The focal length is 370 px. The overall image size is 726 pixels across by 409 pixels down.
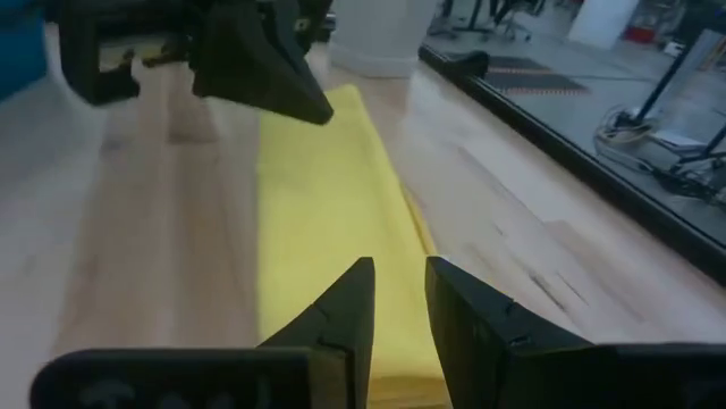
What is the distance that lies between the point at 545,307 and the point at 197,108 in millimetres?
321

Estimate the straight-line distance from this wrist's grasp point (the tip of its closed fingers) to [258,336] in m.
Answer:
0.10

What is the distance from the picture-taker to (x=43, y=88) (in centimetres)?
31.0

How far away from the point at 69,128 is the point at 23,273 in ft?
0.47

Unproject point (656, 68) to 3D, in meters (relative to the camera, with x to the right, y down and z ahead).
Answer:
(3.546, -1.677, 4.425)

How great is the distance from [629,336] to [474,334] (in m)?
0.20

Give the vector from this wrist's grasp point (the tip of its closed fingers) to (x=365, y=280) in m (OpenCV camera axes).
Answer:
(-0.011, -0.001, -0.023)

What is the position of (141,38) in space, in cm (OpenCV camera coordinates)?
(-10.7, -8.0, 17.3)

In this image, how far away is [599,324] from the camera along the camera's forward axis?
21.6cm

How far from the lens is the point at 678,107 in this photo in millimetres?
2833

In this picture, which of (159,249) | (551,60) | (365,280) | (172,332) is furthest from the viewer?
(551,60)

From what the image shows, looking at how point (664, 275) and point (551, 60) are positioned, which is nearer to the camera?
point (664, 275)

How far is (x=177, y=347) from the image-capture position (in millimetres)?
161

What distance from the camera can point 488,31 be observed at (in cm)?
463.3

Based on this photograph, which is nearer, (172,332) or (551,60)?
(172,332)

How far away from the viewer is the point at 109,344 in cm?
15.6

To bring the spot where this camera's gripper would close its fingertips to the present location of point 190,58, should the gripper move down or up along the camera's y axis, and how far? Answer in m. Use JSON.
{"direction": "up", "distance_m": 0.101}

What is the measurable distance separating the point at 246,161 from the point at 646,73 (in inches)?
216.50

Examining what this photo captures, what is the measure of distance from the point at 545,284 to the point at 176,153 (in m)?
0.28

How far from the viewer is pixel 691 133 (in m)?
2.71

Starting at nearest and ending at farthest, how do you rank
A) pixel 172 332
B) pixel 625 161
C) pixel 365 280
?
1. pixel 365 280
2. pixel 172 332
3. pixel 625 161

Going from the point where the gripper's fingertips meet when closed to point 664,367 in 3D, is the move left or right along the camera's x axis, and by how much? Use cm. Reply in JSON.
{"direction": "right", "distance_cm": 1.7}

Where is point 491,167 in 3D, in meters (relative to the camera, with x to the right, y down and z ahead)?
(0.118, -0.036, 0.343)

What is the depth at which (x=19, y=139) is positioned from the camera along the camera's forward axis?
0.825 feet

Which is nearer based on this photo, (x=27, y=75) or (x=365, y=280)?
(x=365, y=280)

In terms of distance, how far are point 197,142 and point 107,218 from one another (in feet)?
0.32

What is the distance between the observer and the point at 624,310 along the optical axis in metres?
0.23
